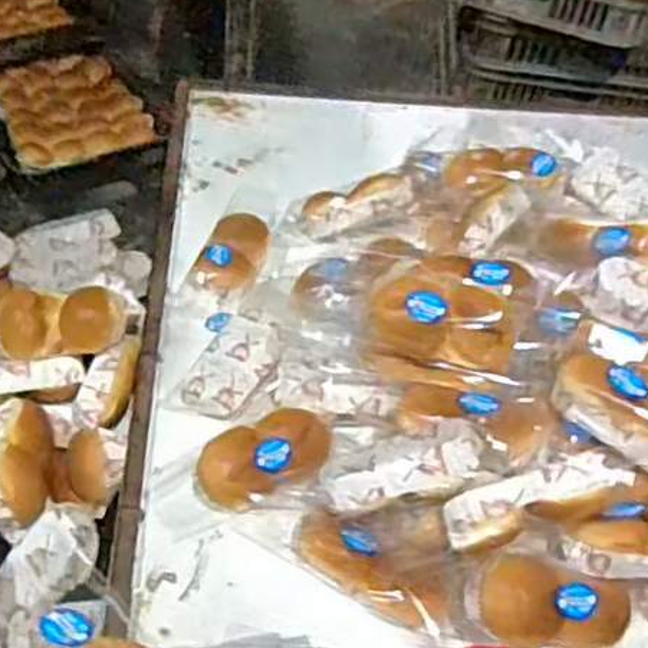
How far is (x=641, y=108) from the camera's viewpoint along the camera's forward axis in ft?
5.280

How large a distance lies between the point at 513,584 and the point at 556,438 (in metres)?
0.156

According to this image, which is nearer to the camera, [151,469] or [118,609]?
[118,609]

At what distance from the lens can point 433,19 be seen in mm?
2177

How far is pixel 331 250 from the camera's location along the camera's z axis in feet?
3.619

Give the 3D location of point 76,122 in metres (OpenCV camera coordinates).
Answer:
(-0.509, -0.410, 1.739)

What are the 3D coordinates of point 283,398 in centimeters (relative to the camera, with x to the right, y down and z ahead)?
(-4.4, 8.1, 90.5)

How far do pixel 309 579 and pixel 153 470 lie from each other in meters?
0.193

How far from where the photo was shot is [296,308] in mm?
1040

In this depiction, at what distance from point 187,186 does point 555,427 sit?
0.632m

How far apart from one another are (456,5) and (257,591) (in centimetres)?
118.3

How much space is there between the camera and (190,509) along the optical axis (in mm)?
806

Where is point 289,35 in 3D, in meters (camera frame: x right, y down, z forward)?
(-0.096, -0.744, 2.267)

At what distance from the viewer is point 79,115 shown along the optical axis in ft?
5.789

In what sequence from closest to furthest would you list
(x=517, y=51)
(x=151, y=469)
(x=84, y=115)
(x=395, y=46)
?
(x=151, y=469) < (x=517, y=51) < (x=84, y=115) < (x=395, y=46)

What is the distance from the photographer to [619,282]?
0.842 meters

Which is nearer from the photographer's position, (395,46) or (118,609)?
(118,609)

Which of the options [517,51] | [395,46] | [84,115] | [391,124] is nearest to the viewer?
[391,124]

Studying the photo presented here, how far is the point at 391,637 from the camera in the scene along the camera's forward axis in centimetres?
74.2

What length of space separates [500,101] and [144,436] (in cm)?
106.1

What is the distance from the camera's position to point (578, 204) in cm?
114.9

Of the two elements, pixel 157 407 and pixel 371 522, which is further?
pixel 157 407

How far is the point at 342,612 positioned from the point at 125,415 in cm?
32.3
